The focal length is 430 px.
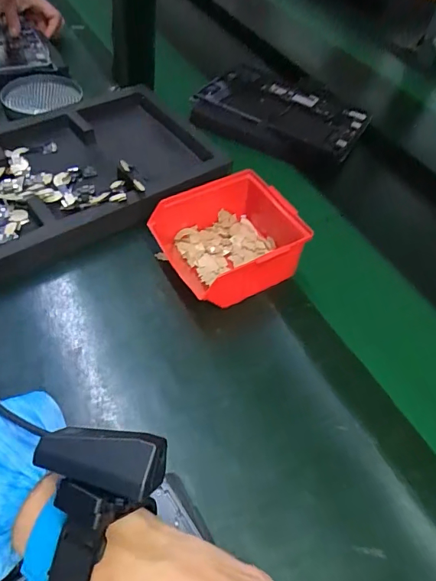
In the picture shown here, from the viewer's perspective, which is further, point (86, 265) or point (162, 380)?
point (86, 265)

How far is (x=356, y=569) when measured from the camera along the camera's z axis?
1.033 feet

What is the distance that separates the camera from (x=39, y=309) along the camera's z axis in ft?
1.40

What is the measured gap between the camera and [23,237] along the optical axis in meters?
0.44

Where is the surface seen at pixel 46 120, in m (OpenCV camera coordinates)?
(-0.230, -0.228, 0.573)

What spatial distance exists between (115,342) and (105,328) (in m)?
0.02

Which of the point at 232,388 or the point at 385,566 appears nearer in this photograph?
the point at 385,566

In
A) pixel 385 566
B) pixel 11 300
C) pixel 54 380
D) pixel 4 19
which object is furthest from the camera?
pixel 4 19

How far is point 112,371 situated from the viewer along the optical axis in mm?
393

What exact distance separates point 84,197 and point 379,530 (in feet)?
1.47

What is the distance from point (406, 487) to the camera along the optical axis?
35.0 centimetres

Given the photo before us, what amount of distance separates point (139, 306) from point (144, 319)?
0.054ft

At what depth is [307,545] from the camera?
32.5 cm

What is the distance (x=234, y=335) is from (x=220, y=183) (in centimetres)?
16.8

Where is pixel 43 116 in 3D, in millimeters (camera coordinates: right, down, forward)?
(-235, -234, 577)

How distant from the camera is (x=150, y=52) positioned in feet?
2.08

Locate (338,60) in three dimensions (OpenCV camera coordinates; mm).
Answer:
(333, -635, 1182)

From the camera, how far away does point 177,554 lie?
250mm

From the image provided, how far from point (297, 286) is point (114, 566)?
30.9cm

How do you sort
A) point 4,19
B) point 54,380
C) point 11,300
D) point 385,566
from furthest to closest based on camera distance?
point 4,19, point 11,300, point 54,380, point 385,566

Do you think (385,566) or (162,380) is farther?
(162,380)

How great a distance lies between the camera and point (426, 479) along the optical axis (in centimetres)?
35.3

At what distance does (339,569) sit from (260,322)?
0.22 m
